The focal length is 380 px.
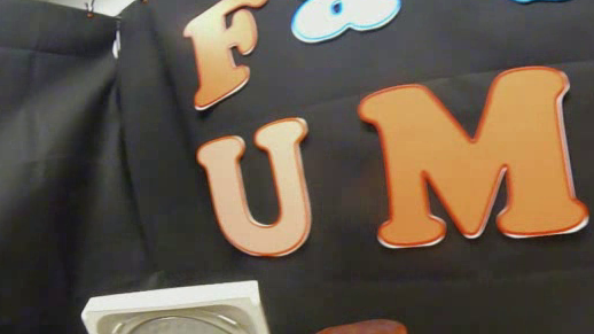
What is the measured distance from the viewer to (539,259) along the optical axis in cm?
49.0

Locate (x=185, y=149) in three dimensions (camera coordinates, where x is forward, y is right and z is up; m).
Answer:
(0.914, -0.289, 0.056)

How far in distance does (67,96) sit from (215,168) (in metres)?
0.54

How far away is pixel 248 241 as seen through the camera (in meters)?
0.81

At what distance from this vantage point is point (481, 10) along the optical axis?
55.9 centimetres

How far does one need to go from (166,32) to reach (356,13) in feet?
1.90

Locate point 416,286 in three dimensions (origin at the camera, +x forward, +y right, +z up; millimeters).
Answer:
(605, 219, -244)

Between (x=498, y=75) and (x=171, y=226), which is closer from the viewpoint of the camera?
(x=498, y=75)

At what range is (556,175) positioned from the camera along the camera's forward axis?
48.4cm

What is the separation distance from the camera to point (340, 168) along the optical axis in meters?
0.70

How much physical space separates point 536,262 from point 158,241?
916mm

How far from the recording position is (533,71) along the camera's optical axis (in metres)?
0.51

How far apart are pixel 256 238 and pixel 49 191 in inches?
22.00

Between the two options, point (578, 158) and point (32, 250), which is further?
point (32, 250)

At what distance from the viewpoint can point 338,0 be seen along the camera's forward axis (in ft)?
2.35

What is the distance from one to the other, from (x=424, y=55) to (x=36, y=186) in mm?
936

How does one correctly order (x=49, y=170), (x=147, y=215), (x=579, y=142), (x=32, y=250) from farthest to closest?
(x=147, y=215) > (x=49, y=170) > (x=32, y=250) > (x=579, y=142)

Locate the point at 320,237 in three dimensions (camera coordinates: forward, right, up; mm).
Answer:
(717, 47, -159)

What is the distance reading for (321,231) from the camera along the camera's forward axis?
28.17 inches

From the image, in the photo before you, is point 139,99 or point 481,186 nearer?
point 481,186

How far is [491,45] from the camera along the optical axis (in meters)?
0.55

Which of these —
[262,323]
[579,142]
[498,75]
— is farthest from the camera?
[498,75]

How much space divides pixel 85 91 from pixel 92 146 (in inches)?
8.00
